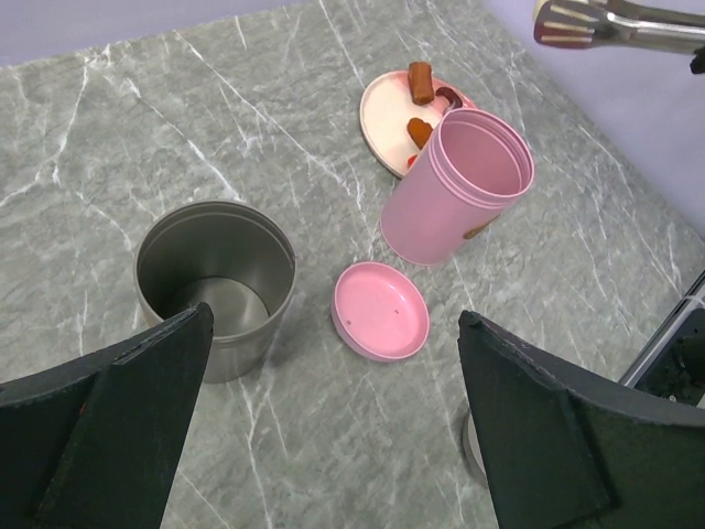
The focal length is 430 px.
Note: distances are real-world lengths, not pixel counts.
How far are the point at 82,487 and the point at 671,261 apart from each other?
0.81m

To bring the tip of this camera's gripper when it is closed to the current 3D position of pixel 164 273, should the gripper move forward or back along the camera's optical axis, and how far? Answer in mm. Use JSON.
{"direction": "forward", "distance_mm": 205}

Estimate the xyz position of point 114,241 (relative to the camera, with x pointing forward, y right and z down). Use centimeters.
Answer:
(42.8, -23.7, -2.5)

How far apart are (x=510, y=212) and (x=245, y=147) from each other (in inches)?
14.57

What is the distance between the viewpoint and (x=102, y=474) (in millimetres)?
86

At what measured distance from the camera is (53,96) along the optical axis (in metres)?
0.47

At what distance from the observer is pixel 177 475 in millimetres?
365

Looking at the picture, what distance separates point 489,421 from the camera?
116 millimetres

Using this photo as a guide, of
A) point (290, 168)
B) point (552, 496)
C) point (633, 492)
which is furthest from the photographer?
point (290, 168)

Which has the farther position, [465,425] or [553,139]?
[553,139]

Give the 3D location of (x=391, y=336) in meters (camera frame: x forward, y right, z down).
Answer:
(0.466, 0.044, 0.075)

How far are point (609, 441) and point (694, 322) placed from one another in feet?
2.38

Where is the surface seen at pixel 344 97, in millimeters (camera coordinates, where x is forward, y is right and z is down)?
(603, -10, -238)

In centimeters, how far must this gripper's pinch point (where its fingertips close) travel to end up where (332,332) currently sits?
31.4

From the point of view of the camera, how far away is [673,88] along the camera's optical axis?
26.94 inches

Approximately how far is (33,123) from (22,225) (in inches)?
4.83

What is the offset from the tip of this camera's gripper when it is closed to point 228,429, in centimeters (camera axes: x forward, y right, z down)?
(24.1, -10.6, 13.0)

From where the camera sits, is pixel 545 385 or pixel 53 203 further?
pixel 53 203

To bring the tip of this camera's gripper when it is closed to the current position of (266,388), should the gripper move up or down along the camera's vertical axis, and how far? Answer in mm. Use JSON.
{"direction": "down", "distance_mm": 99}

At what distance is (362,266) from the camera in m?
0.47

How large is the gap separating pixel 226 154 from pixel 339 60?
0.25m

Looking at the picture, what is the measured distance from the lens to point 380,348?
1.494 ft

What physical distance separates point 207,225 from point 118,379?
25.3cm

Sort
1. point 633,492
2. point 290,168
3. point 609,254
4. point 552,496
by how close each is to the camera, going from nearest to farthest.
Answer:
point 633,492 < point 552,496 < point 290,168 < point 609,254

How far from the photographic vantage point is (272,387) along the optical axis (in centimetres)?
41.7

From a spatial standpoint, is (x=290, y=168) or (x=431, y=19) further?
(x=431, y=19)

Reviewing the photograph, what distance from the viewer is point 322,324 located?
0.46 meters
